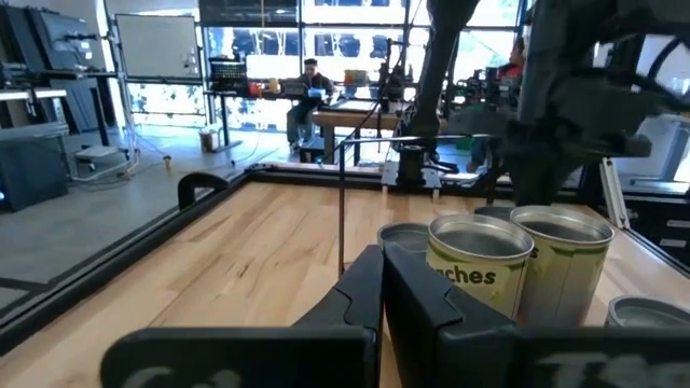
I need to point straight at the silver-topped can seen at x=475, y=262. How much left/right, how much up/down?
6.9 centimeters right, 5.7 centimeters down
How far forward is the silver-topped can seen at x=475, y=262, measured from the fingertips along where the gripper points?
approximately 9.4 centimeters
